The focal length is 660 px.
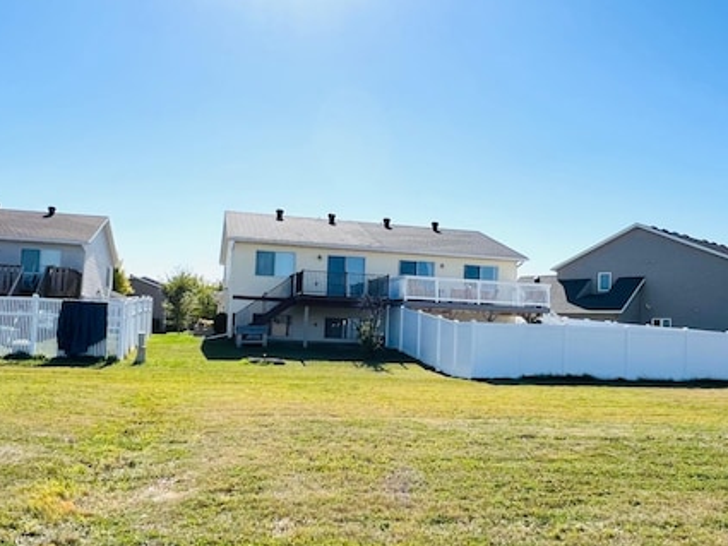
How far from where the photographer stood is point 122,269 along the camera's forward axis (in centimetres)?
4185

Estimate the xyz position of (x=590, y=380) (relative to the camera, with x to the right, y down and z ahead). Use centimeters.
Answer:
(683, 328, 1966)

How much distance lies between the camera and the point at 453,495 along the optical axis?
18.5 ft

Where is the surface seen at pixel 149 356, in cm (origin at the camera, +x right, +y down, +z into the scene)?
(-654, 259, 2007)

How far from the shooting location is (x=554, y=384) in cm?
1829

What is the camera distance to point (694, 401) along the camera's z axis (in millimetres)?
14594

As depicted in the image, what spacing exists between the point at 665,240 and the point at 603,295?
14.3 ft

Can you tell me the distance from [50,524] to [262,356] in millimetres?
17278

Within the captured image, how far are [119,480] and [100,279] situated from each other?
28158 mm

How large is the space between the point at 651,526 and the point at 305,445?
3789mm

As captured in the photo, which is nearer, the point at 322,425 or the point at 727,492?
the point at 727,492

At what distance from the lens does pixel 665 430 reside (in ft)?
30.9

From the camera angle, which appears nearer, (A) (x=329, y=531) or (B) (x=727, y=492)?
(A) (x=329, y=531)

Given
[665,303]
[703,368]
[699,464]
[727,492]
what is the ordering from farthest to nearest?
[665,303] > [703,368] > [699,464] > [727,492]

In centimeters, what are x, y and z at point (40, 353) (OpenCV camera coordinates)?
(-842, 212, 1714)

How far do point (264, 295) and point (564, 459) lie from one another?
23.0 m

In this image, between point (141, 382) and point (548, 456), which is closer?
point (548, 456)

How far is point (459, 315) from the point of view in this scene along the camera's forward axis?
27.7m

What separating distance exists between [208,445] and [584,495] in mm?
4031

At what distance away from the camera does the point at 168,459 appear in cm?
669

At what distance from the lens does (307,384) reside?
47.7 ft

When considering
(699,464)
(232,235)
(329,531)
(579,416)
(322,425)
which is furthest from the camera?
(232,235)

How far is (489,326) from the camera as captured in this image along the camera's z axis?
19.1 meters
